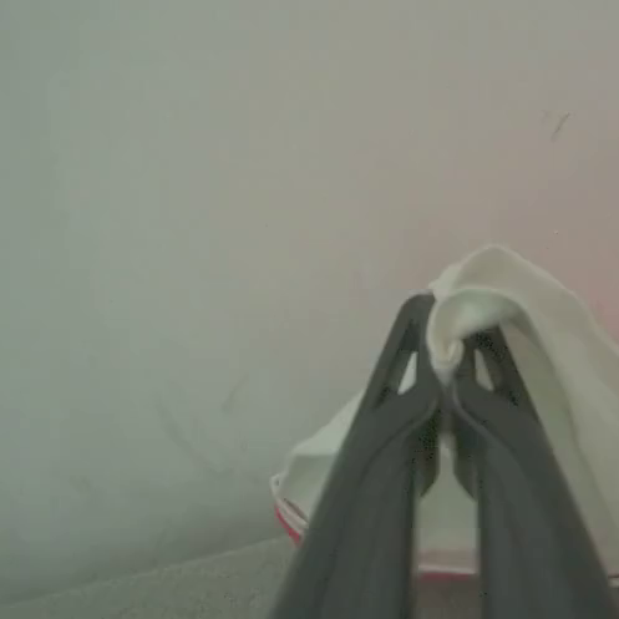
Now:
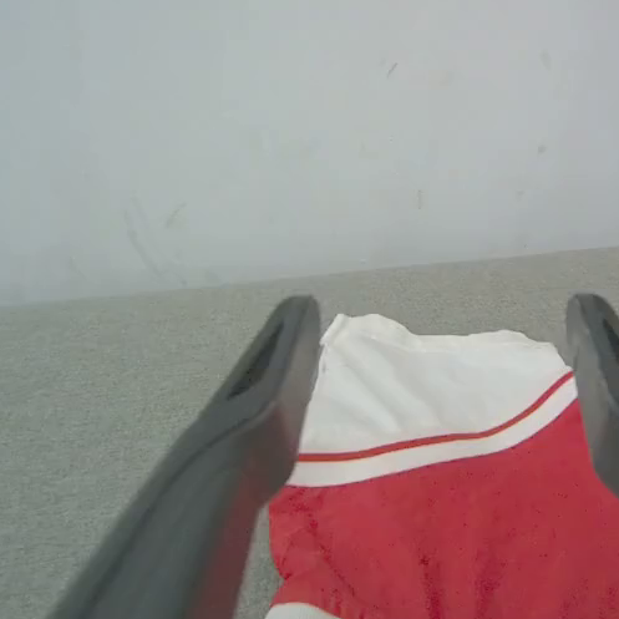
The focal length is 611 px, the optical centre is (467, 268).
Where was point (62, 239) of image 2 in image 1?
[69, 452]
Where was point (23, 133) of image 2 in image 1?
out of view
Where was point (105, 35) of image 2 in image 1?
[92, 133]
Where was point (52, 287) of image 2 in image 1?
[64, 517]
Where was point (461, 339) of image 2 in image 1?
out of view
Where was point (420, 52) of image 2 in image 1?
[603, 95]
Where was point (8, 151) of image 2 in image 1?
out of view
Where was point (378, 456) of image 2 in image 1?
out of view
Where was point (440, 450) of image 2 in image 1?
out of view
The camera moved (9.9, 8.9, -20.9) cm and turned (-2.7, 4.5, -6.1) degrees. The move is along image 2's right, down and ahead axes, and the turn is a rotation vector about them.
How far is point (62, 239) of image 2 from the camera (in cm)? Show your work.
Match in image 1: (69, 452)
Lens distortion: too large to triangulate
Depth by eye ~ 53.4 cm
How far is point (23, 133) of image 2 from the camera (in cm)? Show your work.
Match in image 1: out of view, so can't triangulate
Depth by eye ~ 48.2 cm
